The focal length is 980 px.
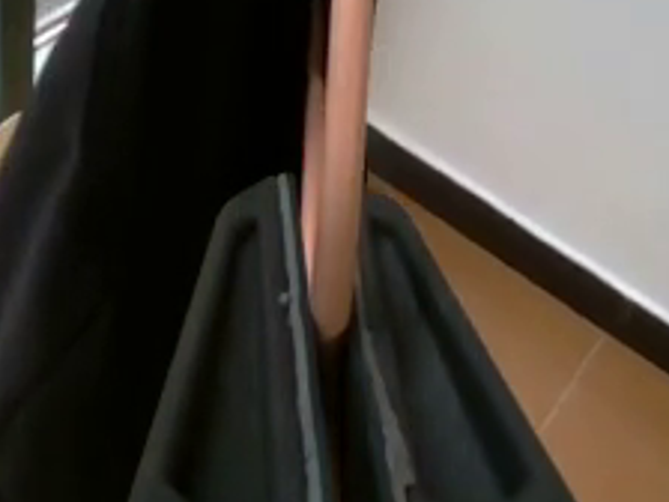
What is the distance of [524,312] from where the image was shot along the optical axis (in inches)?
62.88

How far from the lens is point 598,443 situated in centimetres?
146.4

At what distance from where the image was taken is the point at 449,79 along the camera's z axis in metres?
1.526

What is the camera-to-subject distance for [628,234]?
1.489 m

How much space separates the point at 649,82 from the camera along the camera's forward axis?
1.331m

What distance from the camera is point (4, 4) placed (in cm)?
123.9

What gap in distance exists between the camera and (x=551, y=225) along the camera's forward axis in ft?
5.156

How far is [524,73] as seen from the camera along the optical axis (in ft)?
4.735

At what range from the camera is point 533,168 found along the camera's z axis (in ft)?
5.011
